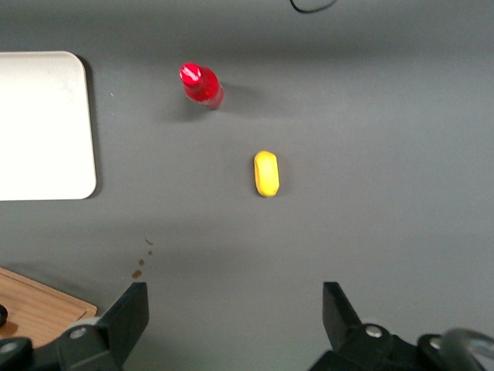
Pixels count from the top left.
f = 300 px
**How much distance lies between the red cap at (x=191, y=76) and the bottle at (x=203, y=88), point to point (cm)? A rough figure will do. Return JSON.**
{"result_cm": 3}

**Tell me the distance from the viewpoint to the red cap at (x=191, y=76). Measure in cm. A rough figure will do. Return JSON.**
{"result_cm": 36}

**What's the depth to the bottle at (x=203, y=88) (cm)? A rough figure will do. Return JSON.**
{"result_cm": 40}

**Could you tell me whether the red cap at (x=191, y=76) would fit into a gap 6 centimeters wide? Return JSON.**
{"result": true}

